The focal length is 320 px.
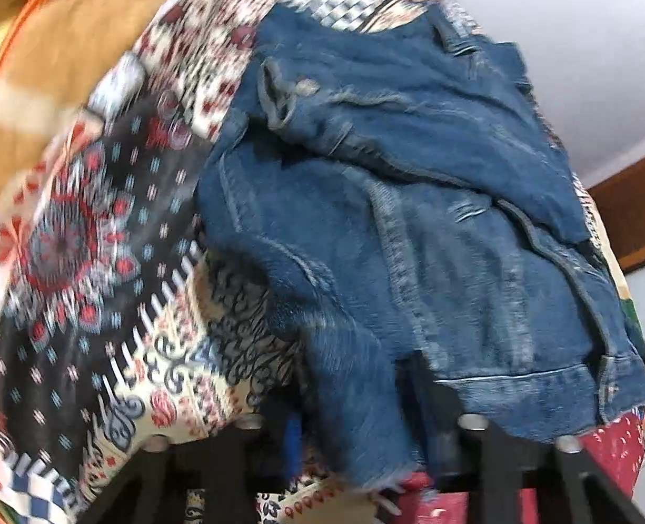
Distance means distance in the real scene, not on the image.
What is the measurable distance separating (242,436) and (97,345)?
0.380ft

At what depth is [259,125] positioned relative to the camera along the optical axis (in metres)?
0.20

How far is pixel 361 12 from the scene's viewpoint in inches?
13.11

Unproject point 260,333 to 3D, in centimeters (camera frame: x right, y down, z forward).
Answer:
(-3.4, 3.8, 16.9)

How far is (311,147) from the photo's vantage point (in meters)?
0.20

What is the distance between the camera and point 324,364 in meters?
0.10

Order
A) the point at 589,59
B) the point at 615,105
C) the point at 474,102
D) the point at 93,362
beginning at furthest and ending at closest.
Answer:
the point at 615,105, the point at 589,59, the point at 474,102, the point at 93,362

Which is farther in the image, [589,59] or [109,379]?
[589,59]

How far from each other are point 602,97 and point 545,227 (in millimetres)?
1957

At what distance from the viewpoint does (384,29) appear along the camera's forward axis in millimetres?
343

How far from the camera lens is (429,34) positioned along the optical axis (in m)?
0.32

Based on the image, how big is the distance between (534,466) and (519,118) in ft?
1.38

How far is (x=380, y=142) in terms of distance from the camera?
0.669ft

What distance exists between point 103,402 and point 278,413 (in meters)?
0.11

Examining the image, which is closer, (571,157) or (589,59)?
(589,59)

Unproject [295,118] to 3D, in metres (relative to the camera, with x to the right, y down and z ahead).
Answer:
(-0.019, -0.090, 0.190)

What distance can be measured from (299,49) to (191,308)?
0.780 ft

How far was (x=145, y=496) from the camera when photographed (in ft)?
0.17

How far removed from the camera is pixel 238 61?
0.25 m

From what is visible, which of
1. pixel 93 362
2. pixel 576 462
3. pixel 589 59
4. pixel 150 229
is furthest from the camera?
pixel 589 59

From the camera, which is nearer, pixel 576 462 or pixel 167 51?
pixel 576 462

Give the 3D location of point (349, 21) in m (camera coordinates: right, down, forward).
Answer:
(0.024, -0.311, 0.333)

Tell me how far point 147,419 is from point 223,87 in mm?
236
